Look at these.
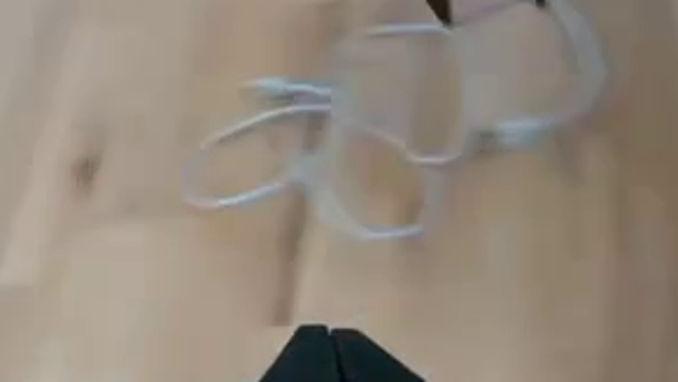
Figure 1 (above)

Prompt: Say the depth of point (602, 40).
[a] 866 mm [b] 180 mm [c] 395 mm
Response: [c]

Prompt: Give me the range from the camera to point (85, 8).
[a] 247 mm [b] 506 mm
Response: [b]

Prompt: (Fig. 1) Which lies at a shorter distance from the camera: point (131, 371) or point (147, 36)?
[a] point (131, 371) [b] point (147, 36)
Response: [a]

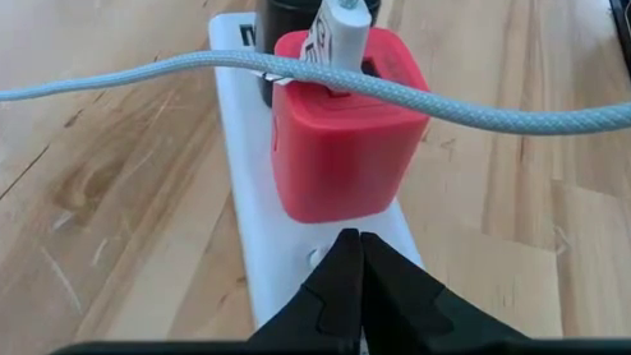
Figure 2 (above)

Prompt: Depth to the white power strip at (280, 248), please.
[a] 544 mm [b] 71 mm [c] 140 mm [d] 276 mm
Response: [c]

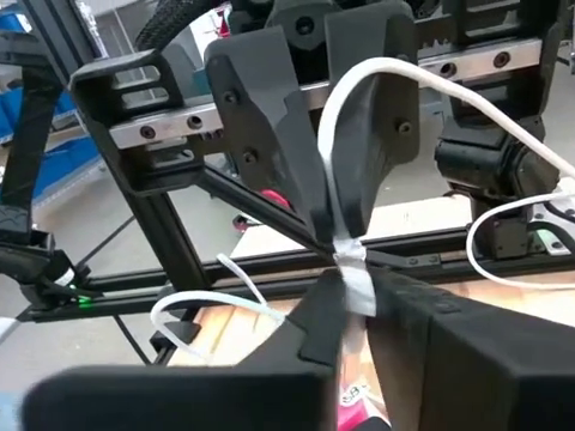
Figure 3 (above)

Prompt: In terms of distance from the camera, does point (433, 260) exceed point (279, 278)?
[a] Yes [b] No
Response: [b]

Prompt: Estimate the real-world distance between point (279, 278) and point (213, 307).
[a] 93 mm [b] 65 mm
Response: [a]

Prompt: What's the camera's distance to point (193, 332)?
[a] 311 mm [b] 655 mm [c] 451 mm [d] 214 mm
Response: [c]

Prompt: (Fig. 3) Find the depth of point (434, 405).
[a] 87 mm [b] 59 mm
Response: [b]

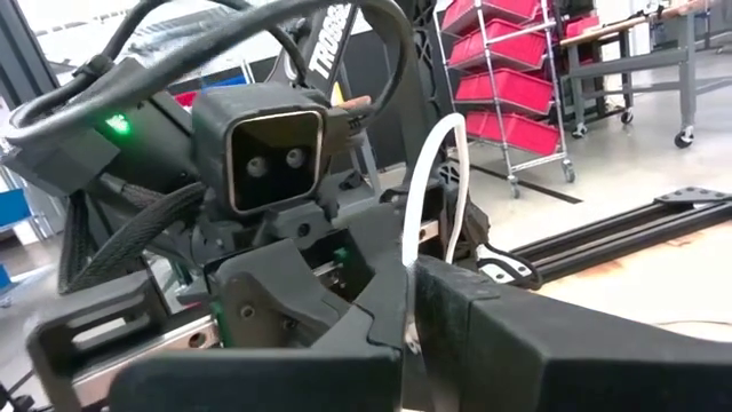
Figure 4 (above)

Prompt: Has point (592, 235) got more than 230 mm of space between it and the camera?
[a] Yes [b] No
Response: [a]

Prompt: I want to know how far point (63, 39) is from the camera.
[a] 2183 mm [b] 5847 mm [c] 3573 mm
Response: [c]

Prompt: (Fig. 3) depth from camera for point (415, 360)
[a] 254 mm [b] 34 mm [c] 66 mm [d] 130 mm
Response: [c]

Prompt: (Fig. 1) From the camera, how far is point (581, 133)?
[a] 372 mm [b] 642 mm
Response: [a]

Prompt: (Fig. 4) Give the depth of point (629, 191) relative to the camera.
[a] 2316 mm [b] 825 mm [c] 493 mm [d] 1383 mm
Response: [a]

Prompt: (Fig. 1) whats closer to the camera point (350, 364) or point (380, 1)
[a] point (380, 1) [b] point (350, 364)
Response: [b]

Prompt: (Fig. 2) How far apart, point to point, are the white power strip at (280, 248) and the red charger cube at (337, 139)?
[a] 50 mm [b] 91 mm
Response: [a]

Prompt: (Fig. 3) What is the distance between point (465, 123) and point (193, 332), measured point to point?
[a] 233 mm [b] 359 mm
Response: [b]

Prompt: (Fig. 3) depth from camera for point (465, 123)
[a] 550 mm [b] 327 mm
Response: [b]

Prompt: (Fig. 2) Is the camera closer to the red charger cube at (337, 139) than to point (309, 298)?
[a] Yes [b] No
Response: [b]

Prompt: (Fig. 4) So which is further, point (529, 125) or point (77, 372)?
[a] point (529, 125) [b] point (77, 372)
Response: [a]

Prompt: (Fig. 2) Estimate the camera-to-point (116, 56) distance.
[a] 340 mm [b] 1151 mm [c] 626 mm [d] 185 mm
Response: [d]

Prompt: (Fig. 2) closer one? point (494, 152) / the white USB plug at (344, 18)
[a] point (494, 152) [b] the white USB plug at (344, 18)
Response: [b]

